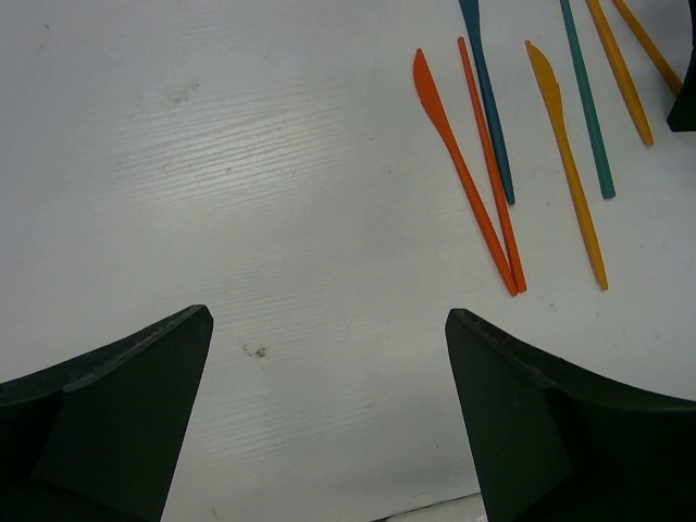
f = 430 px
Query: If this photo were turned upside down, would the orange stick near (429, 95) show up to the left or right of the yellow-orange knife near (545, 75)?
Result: right
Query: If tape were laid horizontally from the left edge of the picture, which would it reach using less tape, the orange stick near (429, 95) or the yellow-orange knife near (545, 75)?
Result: the orange stick
